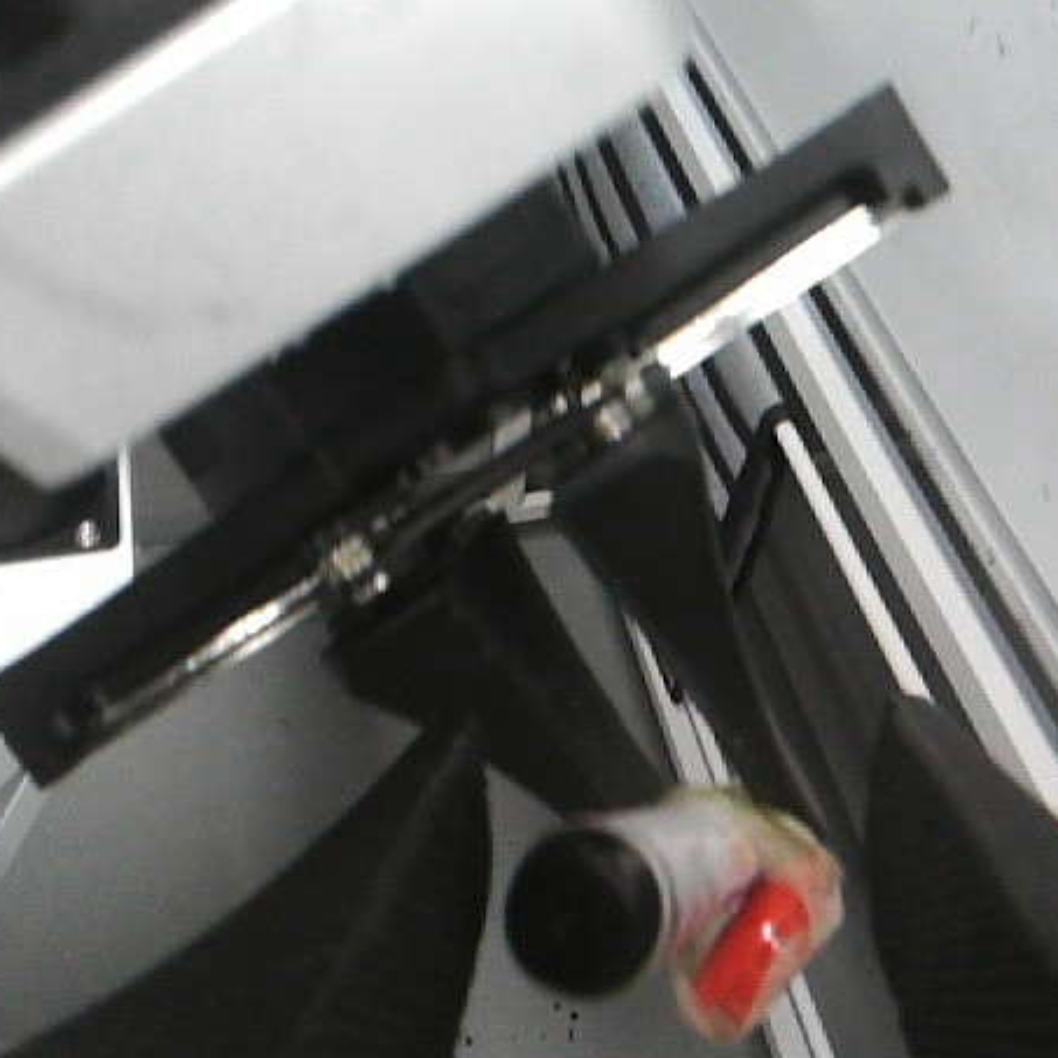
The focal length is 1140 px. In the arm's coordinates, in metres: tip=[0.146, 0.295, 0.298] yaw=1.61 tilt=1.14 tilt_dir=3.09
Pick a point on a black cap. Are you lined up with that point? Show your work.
Black cap: at (587, 898)
Spot straight below the gripper: (680, 828)
Error right in the image ≈ -0.010 m
Error up in the image ≈ -0.012 m
Image right, in the arm's axes = (cos(yaw), sin(yaw)) = (cos(1.61), sin(1.61)) = (-0.039, 0.999)
Image up, in the arm's axes = (-sin(yaw), cos(yaw)) = (-0.999, -0.039)
Move = error right × image right + error up × image up = -0.010 × (-0.039, 0.999) + (-0.012) × (-0.999, -0.039) = (0.012, -0.010) m
Goal = tip + move = (0.146, 0.295) + (0.012, -0.010) = (0.158, 0.285) m
Distance to move = √(0.012² + (-0.010)²) = 0.016 m
Lined up (within 0.02 m)? 0.016 < 0.02, so yes
